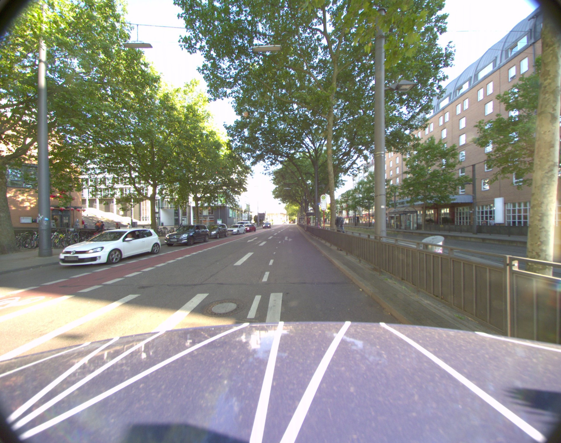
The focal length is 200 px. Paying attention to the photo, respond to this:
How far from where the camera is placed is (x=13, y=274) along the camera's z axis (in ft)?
23.3

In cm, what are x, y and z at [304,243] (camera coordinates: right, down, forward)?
(173, 148, 1507)

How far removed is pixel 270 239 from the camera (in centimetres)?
1889

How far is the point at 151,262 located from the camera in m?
9.05

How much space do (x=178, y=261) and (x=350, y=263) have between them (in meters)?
7.50

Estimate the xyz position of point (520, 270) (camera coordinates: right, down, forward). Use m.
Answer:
(8.18, 1.59, 6.75)

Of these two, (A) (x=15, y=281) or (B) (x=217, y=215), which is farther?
(B) (x=217, y=215)

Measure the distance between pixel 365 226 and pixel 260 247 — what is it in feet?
121

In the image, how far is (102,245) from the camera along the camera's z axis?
8212 millimetres

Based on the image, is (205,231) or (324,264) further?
(205,231)

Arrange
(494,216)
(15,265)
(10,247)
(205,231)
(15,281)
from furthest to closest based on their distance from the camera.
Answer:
(494,216) → (205,231) → (10,247) → (15,265) → (15,281)

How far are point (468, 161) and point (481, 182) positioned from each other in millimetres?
4294

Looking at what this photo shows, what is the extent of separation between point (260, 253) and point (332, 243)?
3909 millimetres

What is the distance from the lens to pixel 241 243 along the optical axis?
16497mm

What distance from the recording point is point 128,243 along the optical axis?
28.9 ft

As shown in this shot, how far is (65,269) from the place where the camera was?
7261 mm

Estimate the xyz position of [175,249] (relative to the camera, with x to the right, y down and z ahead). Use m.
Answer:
(-7.16, 1.77, 13.32)

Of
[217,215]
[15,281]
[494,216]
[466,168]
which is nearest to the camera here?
[15,281]

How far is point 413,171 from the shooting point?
23.7 metres

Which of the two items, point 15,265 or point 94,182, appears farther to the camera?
point 94,182

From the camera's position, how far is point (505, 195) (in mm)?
26591

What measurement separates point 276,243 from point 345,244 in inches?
344

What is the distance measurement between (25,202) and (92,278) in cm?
3587
